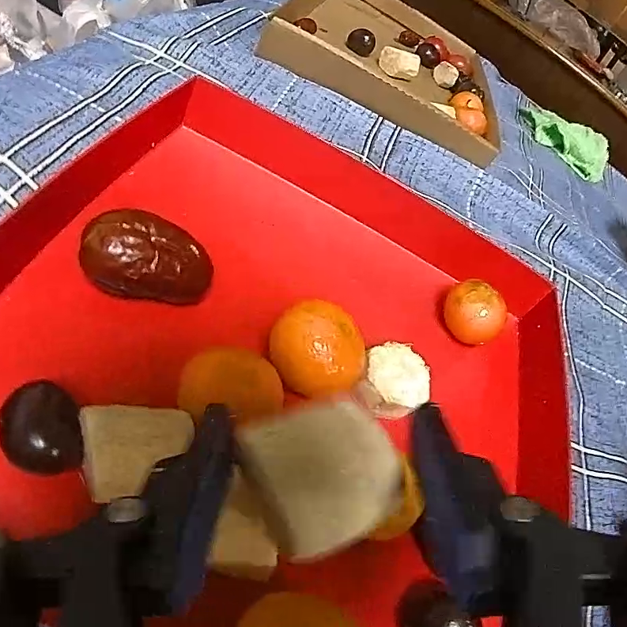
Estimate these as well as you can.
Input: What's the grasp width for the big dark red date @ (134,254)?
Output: The width across the big dark red date @ (134,254) works out to 3.1 centimeters.
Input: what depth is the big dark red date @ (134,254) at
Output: The big dark red date @ (134,254) lies at roughly 16.1 centimeters from the camera.
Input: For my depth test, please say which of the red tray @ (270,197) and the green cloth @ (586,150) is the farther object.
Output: Between the red tray @ (270,197) and the green cloth @ (586,150), the one lying at greater depth is the green cloth.
